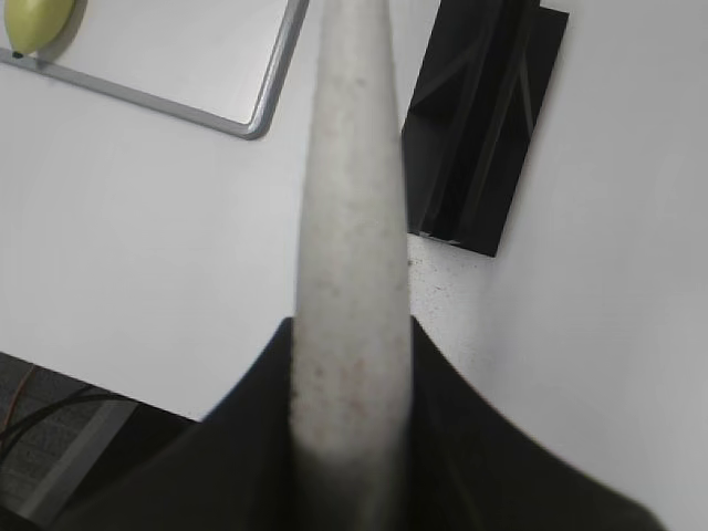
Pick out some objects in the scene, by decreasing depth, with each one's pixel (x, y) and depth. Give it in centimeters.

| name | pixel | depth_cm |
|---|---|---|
| gray metal frame | [260, 121] | 35.6 |
| yellow-green fruit | [30, 24] | 34.3 |
| black metal bracket | [477, 100] | 22.6 |

